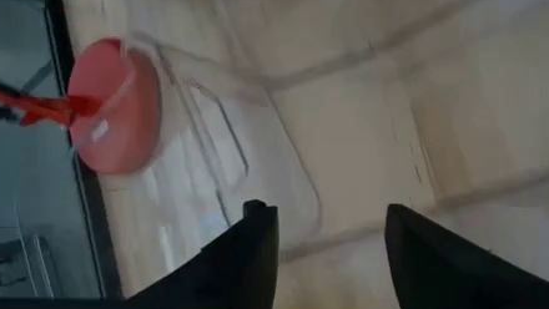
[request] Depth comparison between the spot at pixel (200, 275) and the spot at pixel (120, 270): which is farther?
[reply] the spot at pixel (120, 270)
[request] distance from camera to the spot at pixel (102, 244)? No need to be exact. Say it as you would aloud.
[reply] forty-eight centimetres
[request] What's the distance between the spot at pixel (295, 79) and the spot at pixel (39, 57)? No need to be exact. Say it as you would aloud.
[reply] forty-one centimetres
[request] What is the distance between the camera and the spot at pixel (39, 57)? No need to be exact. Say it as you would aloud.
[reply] fifty-five centimetres
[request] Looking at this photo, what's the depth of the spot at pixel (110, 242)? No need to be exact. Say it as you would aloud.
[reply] forty-nine centimetres
